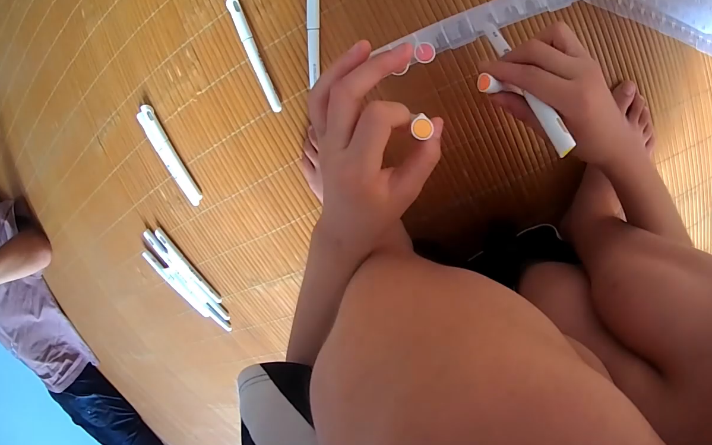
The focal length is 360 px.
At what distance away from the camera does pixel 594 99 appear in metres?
0.17

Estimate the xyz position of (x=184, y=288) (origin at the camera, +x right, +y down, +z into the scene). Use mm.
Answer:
(-261, 104, 500)

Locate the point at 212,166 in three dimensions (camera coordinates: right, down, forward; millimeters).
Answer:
(-169, -59, 396)

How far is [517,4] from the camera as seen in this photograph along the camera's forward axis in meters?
0.15

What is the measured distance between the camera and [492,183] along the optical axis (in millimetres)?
356

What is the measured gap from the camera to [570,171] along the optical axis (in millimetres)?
342

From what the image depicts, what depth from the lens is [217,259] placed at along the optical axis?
18.26 inches

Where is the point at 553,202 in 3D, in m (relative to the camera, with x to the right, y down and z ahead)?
(0.216, -0.018, 0.356)

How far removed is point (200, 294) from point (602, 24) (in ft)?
2.01

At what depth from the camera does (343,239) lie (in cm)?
22.7

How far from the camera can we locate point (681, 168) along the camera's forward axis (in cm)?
29.7

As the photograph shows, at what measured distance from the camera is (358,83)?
166 millimetres

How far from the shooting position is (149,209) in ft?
1.49
